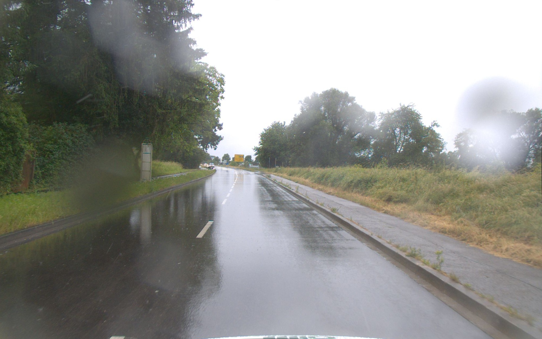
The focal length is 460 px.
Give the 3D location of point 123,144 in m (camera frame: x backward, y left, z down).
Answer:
(-29.26, 9.73, -1.37)

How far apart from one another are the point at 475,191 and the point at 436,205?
121 centimetres

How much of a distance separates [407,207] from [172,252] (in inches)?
388

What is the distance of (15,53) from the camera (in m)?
16.3

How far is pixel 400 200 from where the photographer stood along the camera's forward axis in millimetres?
17430

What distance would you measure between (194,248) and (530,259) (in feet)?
18.6

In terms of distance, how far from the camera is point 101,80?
25.0 meters

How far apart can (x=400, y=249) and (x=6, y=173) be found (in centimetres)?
1573

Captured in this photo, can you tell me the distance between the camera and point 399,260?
7678 millimetres

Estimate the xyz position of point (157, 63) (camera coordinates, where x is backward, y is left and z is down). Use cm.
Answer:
(-2583, 666, -559)

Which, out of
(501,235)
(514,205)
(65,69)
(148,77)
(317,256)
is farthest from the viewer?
(148,77)

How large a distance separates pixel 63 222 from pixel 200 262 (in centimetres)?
613

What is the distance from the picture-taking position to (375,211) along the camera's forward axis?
1565cm

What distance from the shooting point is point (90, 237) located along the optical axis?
82.4 ft

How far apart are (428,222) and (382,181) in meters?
9.60

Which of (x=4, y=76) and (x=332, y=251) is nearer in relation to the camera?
(x=332, y=251)

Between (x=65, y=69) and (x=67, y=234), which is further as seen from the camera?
(x=65, y=69)

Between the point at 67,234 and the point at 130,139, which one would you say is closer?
the point at 67,234

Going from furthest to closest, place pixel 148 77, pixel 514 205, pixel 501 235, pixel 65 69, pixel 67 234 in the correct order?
pixel 148 77 → pixel 65 69 → pixel 67 234 → pixel 514 205 → pixel 501 235

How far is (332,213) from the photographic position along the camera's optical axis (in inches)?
569

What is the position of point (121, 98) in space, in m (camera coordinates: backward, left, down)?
(-25.54, 8.65, -3.64)

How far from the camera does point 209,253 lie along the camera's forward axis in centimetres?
807

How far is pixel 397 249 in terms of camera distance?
8.04 meters
